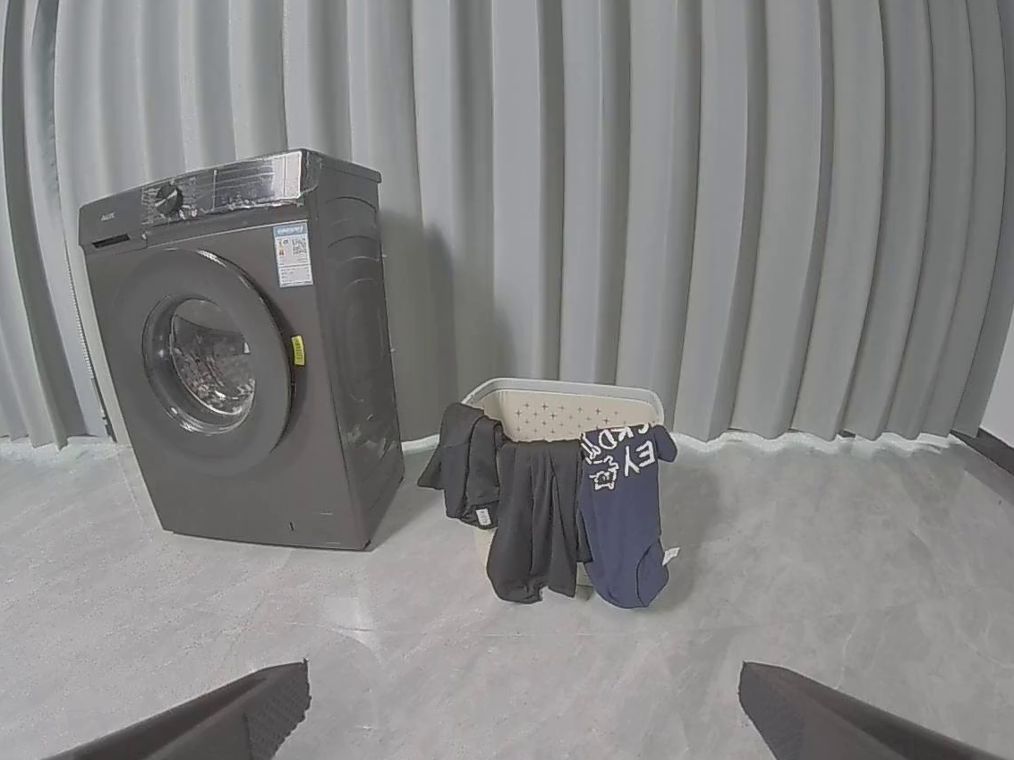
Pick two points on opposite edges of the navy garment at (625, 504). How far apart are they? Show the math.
Actual size: about 30.6 cm
Endpoints: (622, 606), (629, 427)
Apparent size = sqrt((629 - 622)^2 + (606 - 427)^2) = 179 px
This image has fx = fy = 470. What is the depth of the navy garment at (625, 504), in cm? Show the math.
Distance = focal length * actual size / apparent size = 470 * 30.6 / 179 = 80.3 cm
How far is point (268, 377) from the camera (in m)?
0.809
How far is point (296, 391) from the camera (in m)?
0.858
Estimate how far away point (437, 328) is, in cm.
140.2
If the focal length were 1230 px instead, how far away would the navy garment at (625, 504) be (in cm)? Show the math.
Distance = focal length * actual size / apparent size = 1230 * 30.6 / 179 = 210.3 cm
